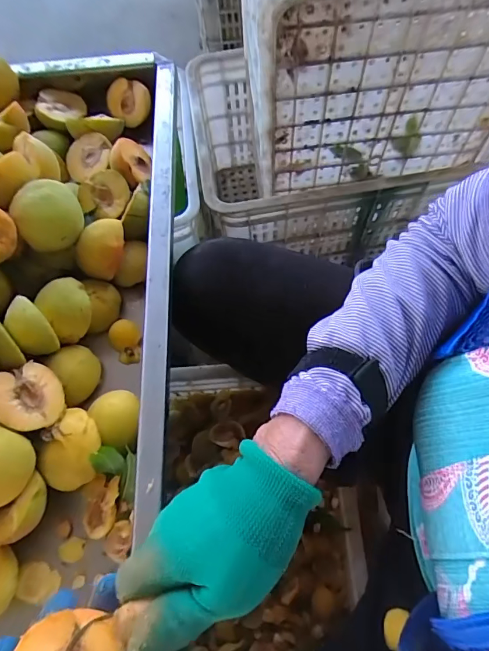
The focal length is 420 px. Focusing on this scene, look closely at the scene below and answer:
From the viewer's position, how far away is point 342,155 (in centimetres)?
60.6

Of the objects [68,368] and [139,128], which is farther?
[139,128]

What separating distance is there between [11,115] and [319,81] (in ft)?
1.14

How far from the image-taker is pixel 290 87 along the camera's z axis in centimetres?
49.4

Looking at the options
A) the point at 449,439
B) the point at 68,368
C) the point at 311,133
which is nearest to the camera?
the point at 449,439

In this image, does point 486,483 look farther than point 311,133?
No

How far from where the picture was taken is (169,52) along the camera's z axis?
132.2cm

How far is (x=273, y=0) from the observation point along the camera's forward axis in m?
0.40

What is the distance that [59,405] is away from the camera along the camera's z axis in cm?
34.8

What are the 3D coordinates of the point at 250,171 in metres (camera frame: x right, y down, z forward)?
(0.012, -0.333, 0.903)

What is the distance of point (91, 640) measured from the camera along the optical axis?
0.752 ft

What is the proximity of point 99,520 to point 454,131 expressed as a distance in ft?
2.08

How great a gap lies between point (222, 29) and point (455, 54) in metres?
0.58

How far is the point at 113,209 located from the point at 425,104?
41.1cm

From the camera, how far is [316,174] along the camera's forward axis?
63.7 cm

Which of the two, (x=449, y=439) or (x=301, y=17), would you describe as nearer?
(x=449, y=439)

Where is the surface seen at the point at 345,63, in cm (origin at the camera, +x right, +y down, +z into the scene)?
(11.3, -29.4, 47.0)

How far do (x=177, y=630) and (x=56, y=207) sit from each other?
0.34m

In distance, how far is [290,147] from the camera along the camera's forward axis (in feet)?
1.91

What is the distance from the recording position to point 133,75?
18.91 inches

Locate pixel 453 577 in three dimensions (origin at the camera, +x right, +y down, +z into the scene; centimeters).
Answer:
(11.1, 13.5, 22.4)

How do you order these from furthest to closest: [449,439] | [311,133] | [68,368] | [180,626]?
[311,133], [68,368], [449,439], [180,626]

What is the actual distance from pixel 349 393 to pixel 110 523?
0.23 meters
